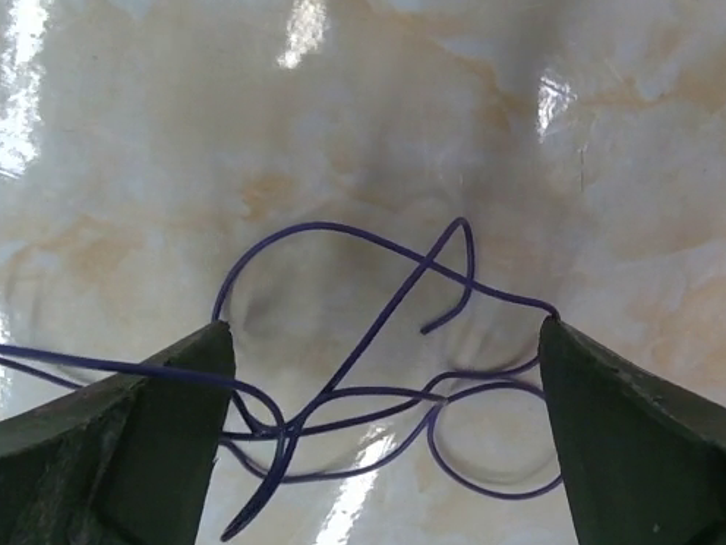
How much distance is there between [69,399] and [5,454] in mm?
29

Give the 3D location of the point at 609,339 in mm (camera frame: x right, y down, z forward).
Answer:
(70, 19, 159)

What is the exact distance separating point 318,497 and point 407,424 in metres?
0.04

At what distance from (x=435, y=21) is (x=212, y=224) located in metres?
0.07

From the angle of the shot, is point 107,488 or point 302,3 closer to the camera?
point 107,488

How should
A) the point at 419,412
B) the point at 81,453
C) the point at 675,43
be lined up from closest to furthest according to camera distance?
the point at 81,453, the point at 675,43, the point at 419,412

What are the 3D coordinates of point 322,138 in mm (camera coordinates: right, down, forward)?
(-9, -32, 137)

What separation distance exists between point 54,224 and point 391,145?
0.09m

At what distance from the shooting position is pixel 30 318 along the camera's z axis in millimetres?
163

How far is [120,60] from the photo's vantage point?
0.432ft

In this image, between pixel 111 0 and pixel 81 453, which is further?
pixel 111 0

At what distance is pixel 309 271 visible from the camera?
0.503 feet

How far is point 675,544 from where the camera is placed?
0.08 meters

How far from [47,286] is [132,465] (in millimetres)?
85

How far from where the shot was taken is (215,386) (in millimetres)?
135

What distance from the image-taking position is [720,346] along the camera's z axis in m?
0.16

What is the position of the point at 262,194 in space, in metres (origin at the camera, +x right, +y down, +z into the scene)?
(-0.025, -0.020, 0.144)

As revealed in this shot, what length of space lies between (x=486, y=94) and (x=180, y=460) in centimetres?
10.2

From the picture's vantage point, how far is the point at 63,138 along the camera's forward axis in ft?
0.46

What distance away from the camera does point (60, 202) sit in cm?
14.7

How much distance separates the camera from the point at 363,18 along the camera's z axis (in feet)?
0.41

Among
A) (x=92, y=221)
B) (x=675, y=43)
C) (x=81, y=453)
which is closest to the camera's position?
(x=81, y=453)

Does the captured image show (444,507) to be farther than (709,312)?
Yes
